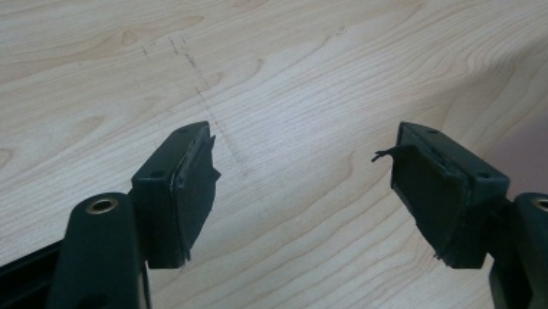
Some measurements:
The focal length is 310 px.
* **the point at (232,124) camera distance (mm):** 208
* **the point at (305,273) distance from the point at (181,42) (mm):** 183
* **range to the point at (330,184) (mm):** 199
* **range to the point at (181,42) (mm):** 233
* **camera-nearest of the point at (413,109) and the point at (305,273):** point at (305,273)
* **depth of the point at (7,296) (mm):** 62
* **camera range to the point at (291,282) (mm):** 170
